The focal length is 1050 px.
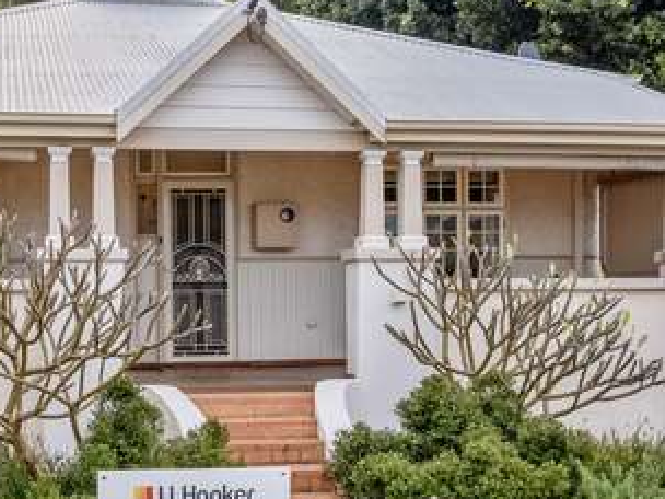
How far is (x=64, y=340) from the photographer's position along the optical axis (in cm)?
895

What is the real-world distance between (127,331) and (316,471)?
2131 mm

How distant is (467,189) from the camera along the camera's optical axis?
552 inches

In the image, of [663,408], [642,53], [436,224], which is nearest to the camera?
[663,408]

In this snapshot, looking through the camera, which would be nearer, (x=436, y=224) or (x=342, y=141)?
(x=342, y=141)

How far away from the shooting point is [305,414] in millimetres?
10284

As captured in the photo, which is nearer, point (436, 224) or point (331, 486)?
point (331, 486)

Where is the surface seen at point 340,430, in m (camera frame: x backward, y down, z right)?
(-9.53, 1.63, 0.06)

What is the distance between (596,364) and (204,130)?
4.69 m

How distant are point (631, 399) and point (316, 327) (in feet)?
12.3

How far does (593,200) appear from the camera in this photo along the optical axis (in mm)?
14356

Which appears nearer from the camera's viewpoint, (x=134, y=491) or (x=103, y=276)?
(x=134, y=491)

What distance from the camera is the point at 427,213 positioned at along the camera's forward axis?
45.6 feet

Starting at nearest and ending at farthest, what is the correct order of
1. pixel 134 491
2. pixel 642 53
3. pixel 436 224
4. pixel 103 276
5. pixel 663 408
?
pixel 134 491, pixel 103 276, pixel 663 408, pixel 436 224, pixel 642 53

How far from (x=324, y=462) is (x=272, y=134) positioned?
3434 mm

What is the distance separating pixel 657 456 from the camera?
9.80 meters

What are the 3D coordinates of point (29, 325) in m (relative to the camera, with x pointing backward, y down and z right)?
(-8.00, 0.58, -2.37)

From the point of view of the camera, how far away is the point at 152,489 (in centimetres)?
361

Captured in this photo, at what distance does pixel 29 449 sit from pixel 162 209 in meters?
5.01

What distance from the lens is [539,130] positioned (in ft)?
38.2

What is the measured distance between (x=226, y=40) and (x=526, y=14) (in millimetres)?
11971

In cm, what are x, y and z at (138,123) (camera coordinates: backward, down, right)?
(-1031, -124, -190)

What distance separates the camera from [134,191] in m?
13.0
